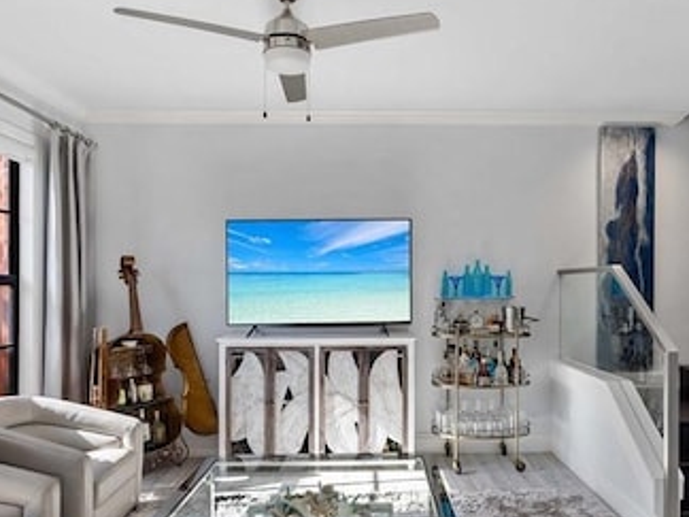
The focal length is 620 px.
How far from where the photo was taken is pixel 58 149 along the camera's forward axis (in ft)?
12.9

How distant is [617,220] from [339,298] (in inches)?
84.7

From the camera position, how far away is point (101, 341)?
3789mm

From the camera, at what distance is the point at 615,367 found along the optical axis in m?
3.67

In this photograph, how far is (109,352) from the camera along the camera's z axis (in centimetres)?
378

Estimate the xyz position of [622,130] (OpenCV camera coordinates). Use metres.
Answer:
(2.04, -0.93, 4.69)

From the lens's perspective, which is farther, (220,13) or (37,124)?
(37,124)

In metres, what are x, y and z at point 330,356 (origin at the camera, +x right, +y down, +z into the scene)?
(-0.10, 0.67, 4.16)

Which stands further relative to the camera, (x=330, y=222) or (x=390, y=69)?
(x=330, y=222)

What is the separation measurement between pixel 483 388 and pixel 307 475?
5.84 feet

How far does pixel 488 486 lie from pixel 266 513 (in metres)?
1.91

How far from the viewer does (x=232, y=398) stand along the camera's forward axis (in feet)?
13.5

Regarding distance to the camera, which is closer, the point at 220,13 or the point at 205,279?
the point at 220,13

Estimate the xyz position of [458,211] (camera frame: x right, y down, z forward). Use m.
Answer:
(0.83, -0.34, 4.61)

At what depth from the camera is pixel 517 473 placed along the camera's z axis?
4.01m

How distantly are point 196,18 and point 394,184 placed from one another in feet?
6.97

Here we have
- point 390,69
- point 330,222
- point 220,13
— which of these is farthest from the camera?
point 330,222

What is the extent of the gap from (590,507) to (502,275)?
67.4 inches

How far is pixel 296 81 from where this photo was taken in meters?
2.70

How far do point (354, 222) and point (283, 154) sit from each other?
29.7 inches

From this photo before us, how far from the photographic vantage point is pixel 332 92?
404 cm

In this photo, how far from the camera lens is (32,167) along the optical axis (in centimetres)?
390

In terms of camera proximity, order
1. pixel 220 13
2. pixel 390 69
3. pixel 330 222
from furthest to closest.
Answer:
1. pixel 330 222
2. pixel 390 69
3. pixel 220 13
